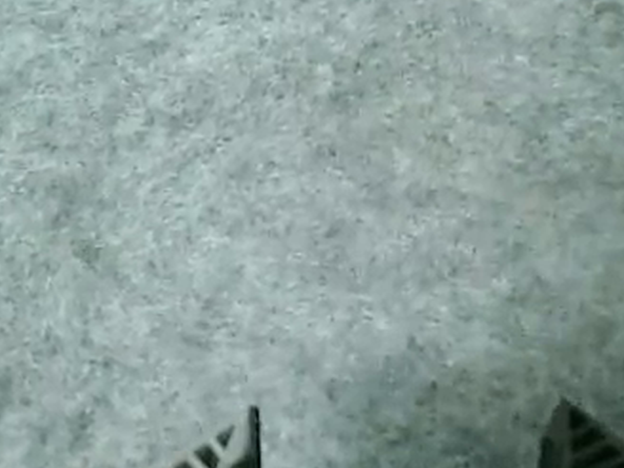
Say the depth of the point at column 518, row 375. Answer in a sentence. I'd estimate 6.7 inches.
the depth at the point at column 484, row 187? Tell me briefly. Around 7.4 inches.
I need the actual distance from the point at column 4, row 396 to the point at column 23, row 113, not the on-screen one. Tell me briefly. About 2.9 inches.
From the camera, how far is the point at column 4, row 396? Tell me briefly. Looks like 7.4 inches.
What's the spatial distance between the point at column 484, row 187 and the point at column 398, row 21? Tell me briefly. Best guess: 2.0 inches.
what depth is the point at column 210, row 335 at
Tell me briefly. About 7.3 inches.
